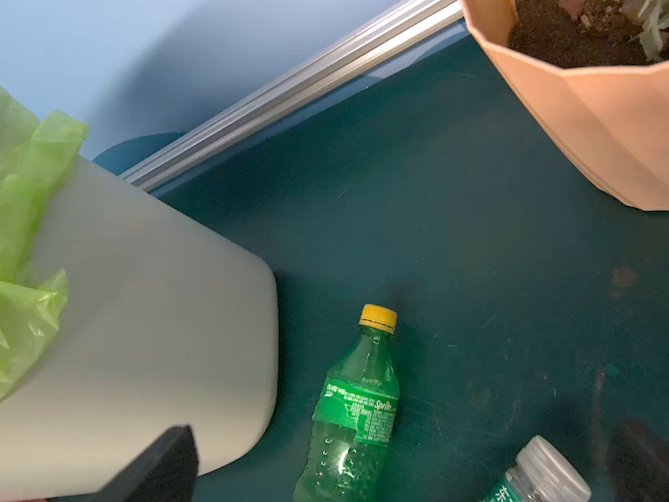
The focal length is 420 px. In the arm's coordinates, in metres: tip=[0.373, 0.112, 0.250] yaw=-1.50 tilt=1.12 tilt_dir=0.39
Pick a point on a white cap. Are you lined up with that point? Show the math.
White cap: at (561, 487)
Where the gripper would land if lowered straight down: (592, 467)
Error right in the image ~ -0.012 m
Error up in the image ~ -0.010 m
Image right, in the arm's axes = (cos(yaw), sin(yaw)) = (cos(-1.50), sin(-1.50)) = (0.071, -0.997)
Image up, in the arm's axes = (-sin(yaw), cos(yaw)) = (0.997, 0.071)
Move = error right * image right + error up * image up = -0.012 * (0.071, -0.997) + (-0.010) * (0.997, 0.071) = (-0.011, 0.011) m
New position = tip + move = (0.373, 0.112) + (-0.011, 0.011) = (0.362, 0.123) m
Distance to move = sqrt((-0.011)**2 + 0.011**2) = 0.016 m
Lined up (within 0.02 m)? 0.016 < 0.02, so yes
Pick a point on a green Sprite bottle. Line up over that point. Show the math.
Green Sprite bottle: at (359, 400)
Where the gripper would land if lowered straight down: (592, 467)
Error right in the image ~ -0.145 m
Error up in the image ~ 0.042 m
Image right, in the arm's axes = (cos(yaw), sin(yaw)) = (cos(-1.50), sin(-1.50)) = (0.071, -0.997)
Image up, in the arm's axes = (-sin(yaw), cos(yaw)) = (0.997, 0.071)
Move = error right * image right + error up * image up = -0.145 * (0.071, -0.997) + 0.042 * (0.997, 0.071) = (0.032, 0.148) m
New position = tip + move = (0.373, 0.112) + (0.032, 0.148) = (0.405, 0.260) m
Distance to move = sqrt(0.032**2 + 0.148**2) = 0.151 m
Already lined up (within 0.02 m)? 0.151 >= 0.02, so no
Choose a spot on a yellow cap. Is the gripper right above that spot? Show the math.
Yellow cap: at (376, 316)
Where the gripper would land if lowered straight down: (592, 467)
Error right in the image ~ -0.136 m
Error up in the image ~ 0.104 m
Image right, in the arm's axes = (cos(yaw), sin(yaw)) = (cos(-1.50), sin(-1.50)) = (0.071, -0.997)
Image up, in the arm's axes = (-sin(yaw), cos(yaw)) = (0.997, 0.071)
Move = error right * image right + error up * image up = -0.136 * (0.071, -0.997) + 0.104 * (0.997, 0.071) = (0.094, 0.143) m
New position = tip + move = (0.373, 0.112) + (0.094, 0.143) = (0.467, 0.255) m
Distance to move = sqrt(0.094**2 + 0.143**2) = 0.171 m
Lined up (within 0.02 m)? 0.171 >= 0.02, so no
